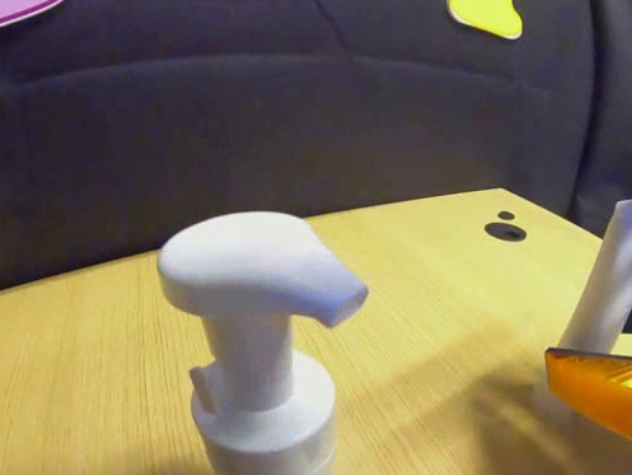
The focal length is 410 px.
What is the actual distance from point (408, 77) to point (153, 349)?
429 millimetres

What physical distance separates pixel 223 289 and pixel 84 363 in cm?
29.2

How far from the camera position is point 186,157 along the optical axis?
40.1cm

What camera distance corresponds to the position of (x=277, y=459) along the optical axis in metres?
0.099

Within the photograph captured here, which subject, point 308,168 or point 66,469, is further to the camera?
point 308,168

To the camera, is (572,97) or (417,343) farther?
(572,97)

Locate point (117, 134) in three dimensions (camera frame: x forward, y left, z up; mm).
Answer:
(355, 186, 121)

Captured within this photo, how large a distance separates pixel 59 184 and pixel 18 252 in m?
0.107

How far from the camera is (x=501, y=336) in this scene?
317mm

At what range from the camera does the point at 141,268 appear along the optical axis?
425 millimetres

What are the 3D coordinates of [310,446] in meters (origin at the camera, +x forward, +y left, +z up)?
(0.104, 0.001, -0.067)

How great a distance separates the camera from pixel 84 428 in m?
0.227

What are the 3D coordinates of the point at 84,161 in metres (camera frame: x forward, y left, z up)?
(0.354, 0.222, 0.095)

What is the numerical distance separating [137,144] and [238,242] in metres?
0.341

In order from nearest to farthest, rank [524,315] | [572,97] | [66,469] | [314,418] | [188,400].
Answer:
[314,418], [66,469], [188,400], [524,315], [572,97]

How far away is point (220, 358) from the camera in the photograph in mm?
94

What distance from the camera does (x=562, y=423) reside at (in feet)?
0.743

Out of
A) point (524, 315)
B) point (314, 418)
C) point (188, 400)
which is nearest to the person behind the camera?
point (314, 418)

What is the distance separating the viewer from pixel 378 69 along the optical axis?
43.1 cm

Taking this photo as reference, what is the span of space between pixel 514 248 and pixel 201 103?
1.289ft

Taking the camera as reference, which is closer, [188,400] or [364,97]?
[188,400]

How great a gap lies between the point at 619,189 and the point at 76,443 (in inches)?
37.78

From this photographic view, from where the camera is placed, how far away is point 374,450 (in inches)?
8.62
